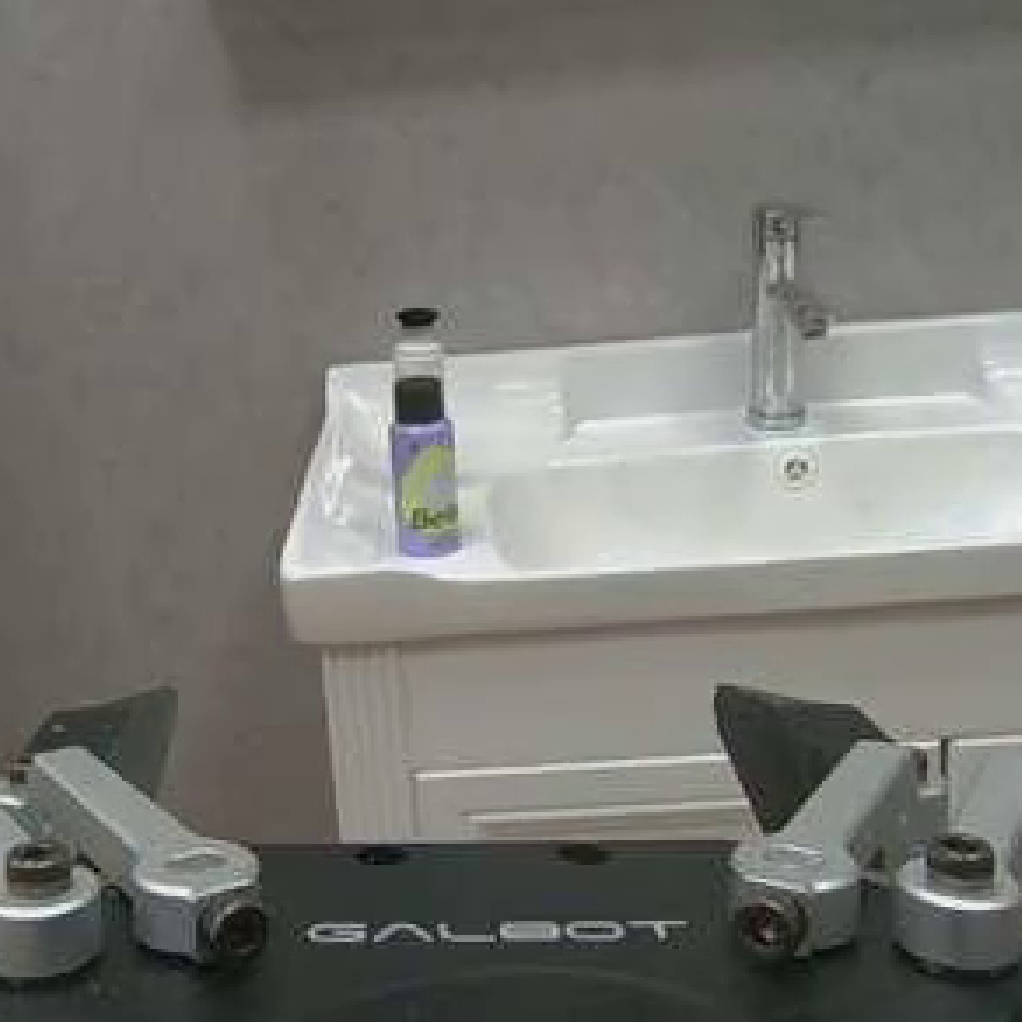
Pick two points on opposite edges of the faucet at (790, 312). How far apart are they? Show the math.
True size ≈ 18.9 cm
Edge pixels: (786, 429), (794, 209)
Size in the image = √((794 - 786)² + (429 - 209)²) = 220 px
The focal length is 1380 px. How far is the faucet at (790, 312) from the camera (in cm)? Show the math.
Depth = focal length · true size / size in the image = 1380 · 18.9 / 220 = 118.6 cm
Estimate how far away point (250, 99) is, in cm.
120.7
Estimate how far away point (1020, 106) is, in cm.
118.7
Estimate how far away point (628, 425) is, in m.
1.221
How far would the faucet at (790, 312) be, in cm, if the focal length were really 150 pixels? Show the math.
Depth = focal length · true size / size in the image = 150 · 18.9 / 220 = 12.9 cm
